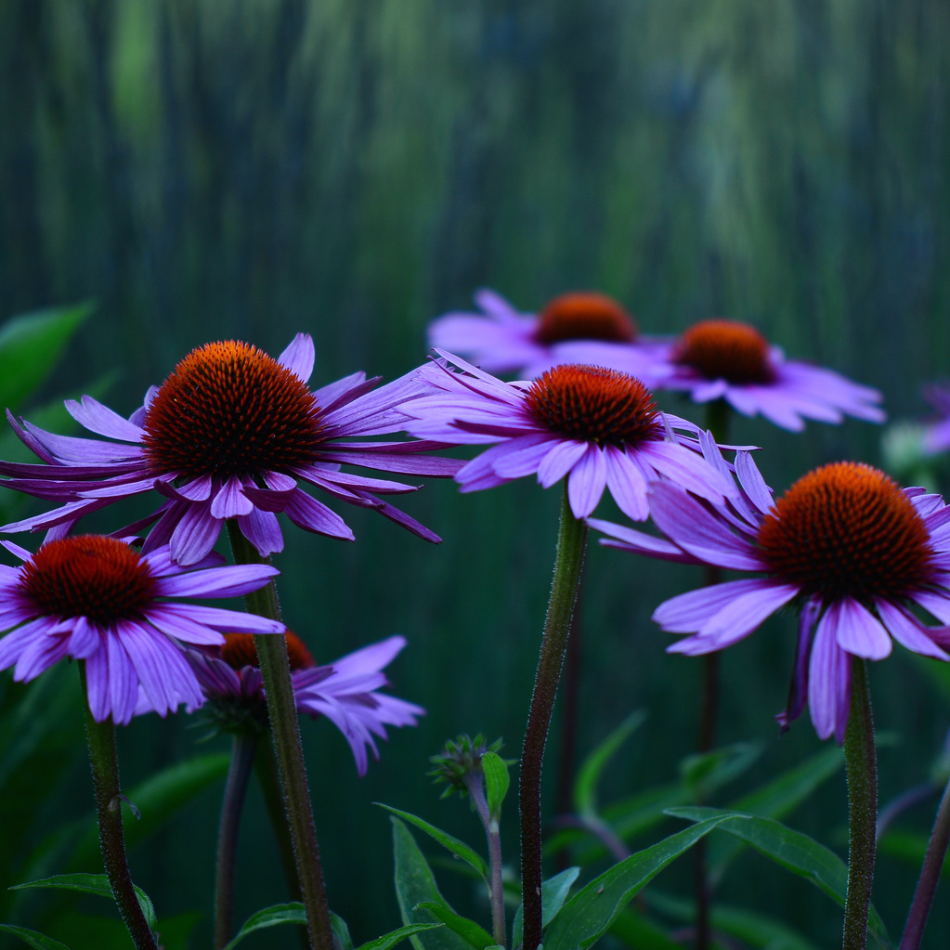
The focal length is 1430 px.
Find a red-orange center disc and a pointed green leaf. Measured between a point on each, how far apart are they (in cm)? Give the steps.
Red-orange center disc: at (230, 415), depth ≈ 26.5 cm
Pointed green leaf: at (601, 762), depth ≈ 39.5 cm
Offset across the image ≈ 11.8 cm
Depth offset = 39.5 - 26.5 = 13.0 cm
Total distance = sqrt(offset across the image^2 + depth offset^2) = sqrt(11.8^2 + 13.0^2) = 17.6 cm
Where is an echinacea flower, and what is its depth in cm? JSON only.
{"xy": [857, 573], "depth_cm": 25.2}
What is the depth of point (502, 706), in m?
0.528
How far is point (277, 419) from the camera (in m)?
0.272
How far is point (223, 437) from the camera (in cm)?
26.5
